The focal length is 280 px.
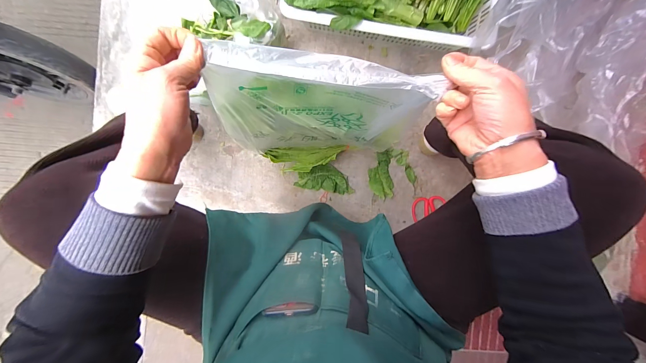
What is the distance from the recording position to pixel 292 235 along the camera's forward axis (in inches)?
19.55

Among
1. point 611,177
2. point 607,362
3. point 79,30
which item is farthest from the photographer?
point 79,30

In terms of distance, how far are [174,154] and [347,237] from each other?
314 millimetres

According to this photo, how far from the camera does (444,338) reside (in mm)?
403

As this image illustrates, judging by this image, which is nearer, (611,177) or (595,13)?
(611,177)

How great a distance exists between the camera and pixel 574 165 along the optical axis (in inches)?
15.06

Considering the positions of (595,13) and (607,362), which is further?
(595,13)

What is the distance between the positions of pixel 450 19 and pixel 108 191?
784 mm

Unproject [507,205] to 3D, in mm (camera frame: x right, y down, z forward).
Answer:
(174, 22, 260)

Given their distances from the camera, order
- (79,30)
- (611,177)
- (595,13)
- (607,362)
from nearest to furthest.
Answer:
1. (607,362)
2. (611,177)
3. (595,13)
4. (79,30)

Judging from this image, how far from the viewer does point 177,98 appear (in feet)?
0.784

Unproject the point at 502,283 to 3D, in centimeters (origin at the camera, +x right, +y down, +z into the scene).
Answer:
(19.8, 11.3, 30.5)

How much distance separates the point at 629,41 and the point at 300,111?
667 millimetres

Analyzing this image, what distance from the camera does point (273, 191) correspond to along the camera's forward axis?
0.763 m

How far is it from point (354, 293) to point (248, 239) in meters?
0.199

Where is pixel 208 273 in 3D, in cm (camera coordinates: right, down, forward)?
(-17.1, 13.9, 41.3)

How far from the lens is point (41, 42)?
0.623 meters

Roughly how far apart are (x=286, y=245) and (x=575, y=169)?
444mm

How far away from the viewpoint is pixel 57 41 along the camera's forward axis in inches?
34.08

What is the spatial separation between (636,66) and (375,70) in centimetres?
63.4

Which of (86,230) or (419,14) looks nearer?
(86,230)

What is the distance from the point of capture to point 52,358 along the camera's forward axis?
8.89 inches

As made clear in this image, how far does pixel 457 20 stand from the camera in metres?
0.692
